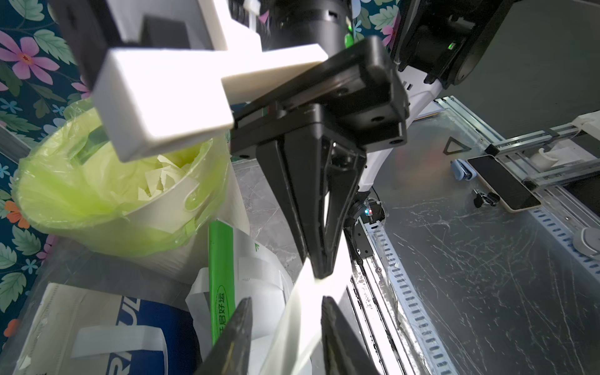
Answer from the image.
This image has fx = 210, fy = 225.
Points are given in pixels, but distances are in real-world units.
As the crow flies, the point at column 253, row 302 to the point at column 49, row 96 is 25 inches.
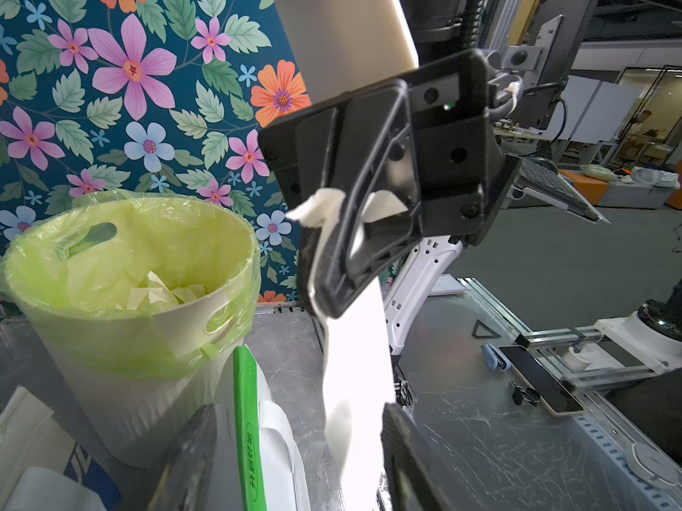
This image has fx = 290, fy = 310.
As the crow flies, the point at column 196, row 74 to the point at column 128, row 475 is 24 inches.
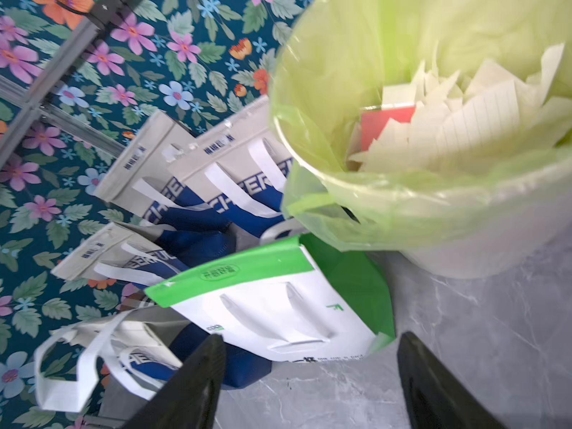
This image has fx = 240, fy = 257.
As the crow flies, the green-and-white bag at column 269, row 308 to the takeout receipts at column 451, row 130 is 10 inches.
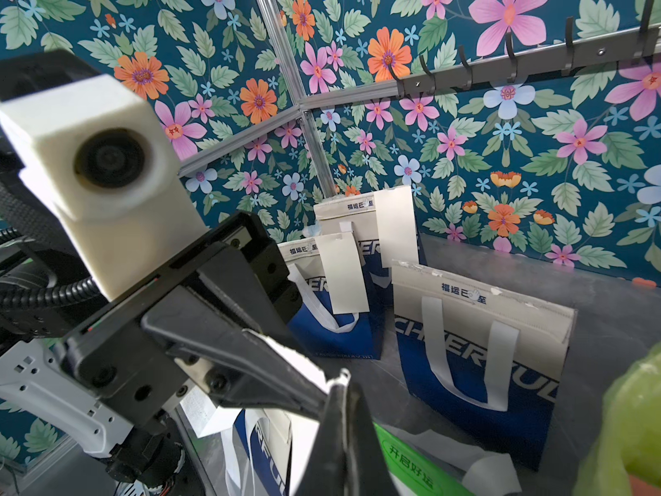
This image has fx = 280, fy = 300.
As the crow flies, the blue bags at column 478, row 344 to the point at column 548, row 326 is 3 inches.
